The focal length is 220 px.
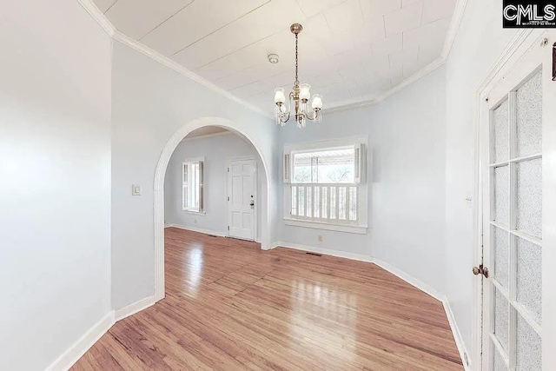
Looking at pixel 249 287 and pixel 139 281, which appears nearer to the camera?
pixel 139 281

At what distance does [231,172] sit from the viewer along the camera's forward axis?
226 inches

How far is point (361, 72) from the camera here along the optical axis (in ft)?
9.51

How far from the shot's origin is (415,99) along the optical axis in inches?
117

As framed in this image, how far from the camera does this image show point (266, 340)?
196 centimetres

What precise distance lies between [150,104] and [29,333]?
2148 millimetres

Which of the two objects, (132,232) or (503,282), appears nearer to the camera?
(503,282)

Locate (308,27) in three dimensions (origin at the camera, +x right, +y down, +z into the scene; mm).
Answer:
(282, -1444, 2033)

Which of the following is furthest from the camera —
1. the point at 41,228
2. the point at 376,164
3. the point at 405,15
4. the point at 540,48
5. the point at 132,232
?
the point at 376,164

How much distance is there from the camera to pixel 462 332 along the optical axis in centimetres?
181

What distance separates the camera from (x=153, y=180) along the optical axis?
8.27 feet

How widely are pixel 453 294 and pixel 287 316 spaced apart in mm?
1619

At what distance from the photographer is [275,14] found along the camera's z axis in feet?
6.17

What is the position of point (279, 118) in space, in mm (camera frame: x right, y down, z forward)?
(14, -703, 2340)

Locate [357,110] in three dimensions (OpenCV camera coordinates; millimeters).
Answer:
(1430, -1344, 4004)

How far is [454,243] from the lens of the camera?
6.69 feet

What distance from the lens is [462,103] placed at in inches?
72.2

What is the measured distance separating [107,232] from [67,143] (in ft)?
2.84

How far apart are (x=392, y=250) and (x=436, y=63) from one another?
257 centimetres

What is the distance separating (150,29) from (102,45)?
45 centimetres

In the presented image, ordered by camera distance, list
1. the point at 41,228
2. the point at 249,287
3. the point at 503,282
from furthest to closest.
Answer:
1. the point at 249,287
2. the point at 41,228
3. the point at 503,282

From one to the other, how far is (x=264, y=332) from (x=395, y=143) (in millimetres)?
3041

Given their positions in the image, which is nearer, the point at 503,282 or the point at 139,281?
the point at 503,282
